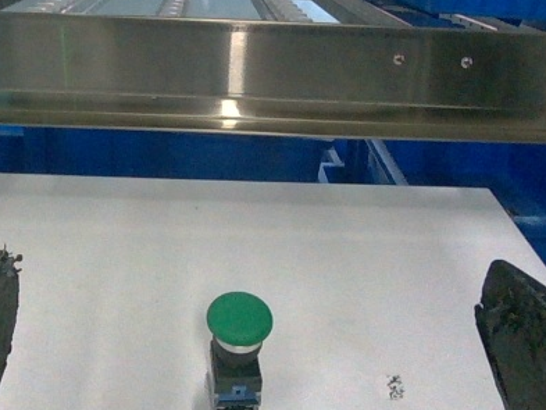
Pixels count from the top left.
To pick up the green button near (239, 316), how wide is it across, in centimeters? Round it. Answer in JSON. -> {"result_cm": 4}
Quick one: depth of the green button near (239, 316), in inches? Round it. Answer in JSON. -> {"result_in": 13}
